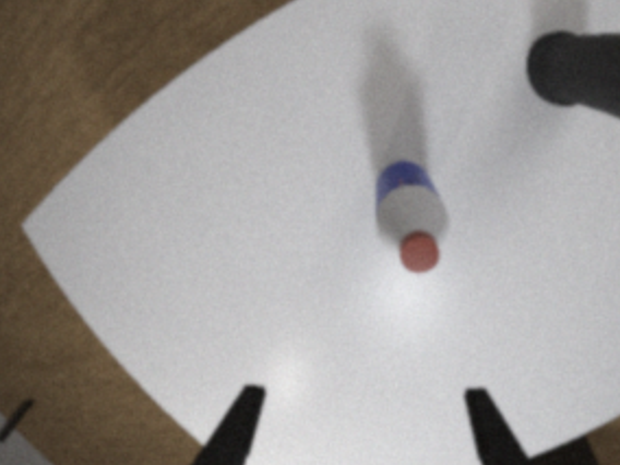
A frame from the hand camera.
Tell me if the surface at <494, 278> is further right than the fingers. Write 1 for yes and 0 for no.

1

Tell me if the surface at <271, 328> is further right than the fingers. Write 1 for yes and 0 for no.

0

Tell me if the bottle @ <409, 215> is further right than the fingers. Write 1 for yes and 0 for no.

1

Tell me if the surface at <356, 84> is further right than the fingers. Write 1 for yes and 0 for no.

0

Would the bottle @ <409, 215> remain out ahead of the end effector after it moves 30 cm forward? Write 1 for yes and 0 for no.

0

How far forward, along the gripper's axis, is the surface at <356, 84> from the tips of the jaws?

About 31.8 cm.

